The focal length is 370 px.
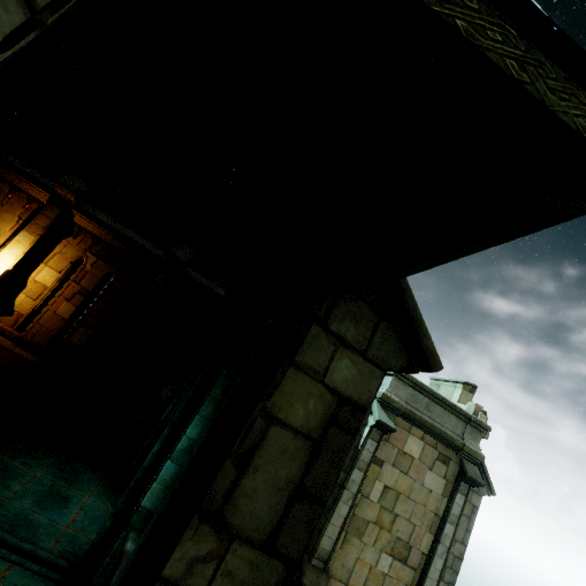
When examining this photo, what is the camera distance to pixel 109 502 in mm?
7881

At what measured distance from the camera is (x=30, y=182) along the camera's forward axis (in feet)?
36.9

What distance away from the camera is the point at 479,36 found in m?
1.00

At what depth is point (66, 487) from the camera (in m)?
7.50

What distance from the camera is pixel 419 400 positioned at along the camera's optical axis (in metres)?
12.6

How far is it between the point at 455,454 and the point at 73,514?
1113 centimetres

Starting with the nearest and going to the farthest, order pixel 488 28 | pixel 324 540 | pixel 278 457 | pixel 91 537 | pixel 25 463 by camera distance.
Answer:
pixel 488 28 → pixel 278 457 → pixel 91 537 → pixel 25 463 → pixel 324 540

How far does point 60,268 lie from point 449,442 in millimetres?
13551

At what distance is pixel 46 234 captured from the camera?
11.2 metres

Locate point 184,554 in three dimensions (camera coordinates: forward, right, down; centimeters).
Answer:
(235, -63, 156)

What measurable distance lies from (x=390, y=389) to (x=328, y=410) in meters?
10.4

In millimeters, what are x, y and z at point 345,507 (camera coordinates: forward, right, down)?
(11276, 1657, 6342)

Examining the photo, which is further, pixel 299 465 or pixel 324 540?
pixel 324 540

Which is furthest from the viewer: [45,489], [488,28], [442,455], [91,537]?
[442,455]

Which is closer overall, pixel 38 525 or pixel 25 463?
pixel 38 525

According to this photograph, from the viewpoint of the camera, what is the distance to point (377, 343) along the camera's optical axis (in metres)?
2.89

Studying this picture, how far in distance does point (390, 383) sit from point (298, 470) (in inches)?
414

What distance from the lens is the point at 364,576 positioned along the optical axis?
1125 centimetres

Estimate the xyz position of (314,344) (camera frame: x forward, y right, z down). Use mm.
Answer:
(2757, 180, 377)

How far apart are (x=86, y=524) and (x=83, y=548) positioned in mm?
715

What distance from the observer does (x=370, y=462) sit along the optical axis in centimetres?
1163

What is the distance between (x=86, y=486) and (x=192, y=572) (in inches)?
277

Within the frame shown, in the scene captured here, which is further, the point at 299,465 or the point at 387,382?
the point at 387,382
